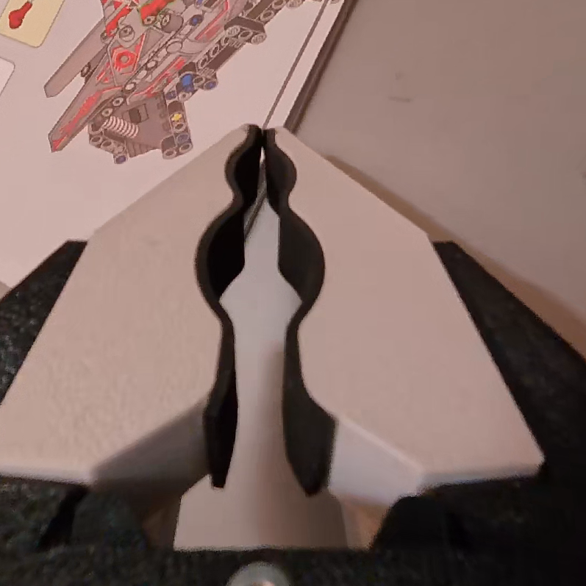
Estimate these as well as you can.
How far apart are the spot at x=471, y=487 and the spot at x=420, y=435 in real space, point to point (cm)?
Somewhere around 0.7 cm.

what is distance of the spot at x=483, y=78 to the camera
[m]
Looks like 0.161 m.

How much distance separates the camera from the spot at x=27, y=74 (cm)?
About 19.1 cm from the camera.

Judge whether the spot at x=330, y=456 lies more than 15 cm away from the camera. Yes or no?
No.

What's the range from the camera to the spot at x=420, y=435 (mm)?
That's 72 mm.

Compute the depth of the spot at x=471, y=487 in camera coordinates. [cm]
I'd say 6.9 cm.

